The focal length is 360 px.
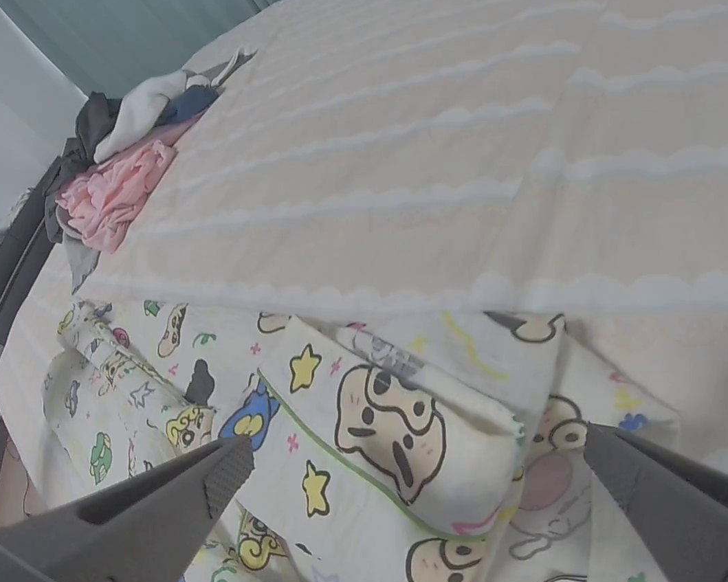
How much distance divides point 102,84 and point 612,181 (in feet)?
9.130

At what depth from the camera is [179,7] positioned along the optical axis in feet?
4.269

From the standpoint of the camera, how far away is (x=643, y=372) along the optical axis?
4.62 inches

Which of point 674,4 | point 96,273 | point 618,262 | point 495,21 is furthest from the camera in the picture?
point 96,273

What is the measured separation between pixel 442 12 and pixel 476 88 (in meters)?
0.209

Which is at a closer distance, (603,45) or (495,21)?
(603,45)

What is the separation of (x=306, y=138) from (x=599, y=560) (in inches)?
15.16

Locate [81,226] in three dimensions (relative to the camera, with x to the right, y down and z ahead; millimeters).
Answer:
(-506, -103, 543)

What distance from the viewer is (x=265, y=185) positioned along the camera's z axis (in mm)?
340

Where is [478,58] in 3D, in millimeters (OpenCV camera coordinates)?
(99, -210, 270)

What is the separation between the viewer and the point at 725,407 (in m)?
0.092

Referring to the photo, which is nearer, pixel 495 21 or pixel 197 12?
pixel 495 21

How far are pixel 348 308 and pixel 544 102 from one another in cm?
19.4

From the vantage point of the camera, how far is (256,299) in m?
0.264

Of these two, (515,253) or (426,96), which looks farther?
(426,96)

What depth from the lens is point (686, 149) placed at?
0.135m

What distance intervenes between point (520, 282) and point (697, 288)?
0.273ft

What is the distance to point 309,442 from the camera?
5.65 inches

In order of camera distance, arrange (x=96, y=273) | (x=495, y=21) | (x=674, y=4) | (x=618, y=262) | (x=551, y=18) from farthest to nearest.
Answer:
1. (x=96, y=273)
2. (x=495, y=21)
3. (x=551, y=18)
4. (x=674, y=4)
5. (x=618, y=262)

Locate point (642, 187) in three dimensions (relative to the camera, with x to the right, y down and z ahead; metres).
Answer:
(0.142, -0.052, 0.144)

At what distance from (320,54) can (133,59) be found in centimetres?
194.5

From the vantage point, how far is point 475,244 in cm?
19.0

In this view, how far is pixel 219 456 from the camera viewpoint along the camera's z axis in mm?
82
